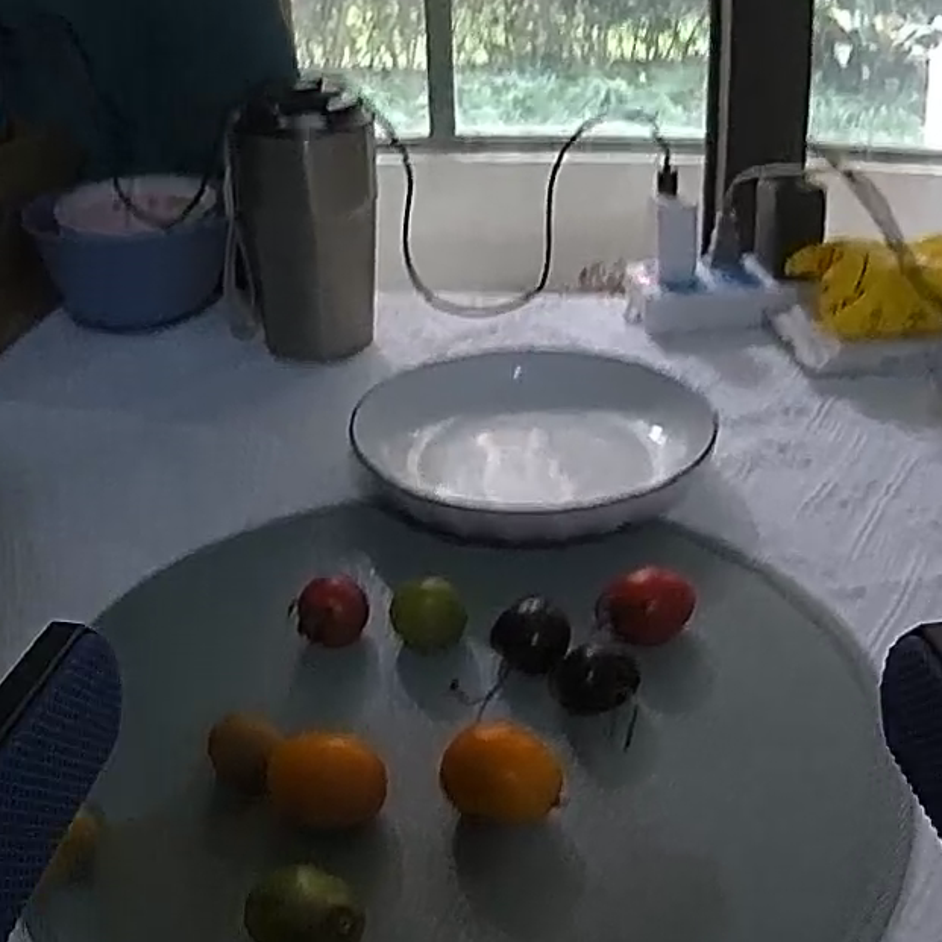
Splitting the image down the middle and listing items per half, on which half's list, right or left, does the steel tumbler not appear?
Right
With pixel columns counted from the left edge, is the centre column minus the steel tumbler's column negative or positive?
Positive
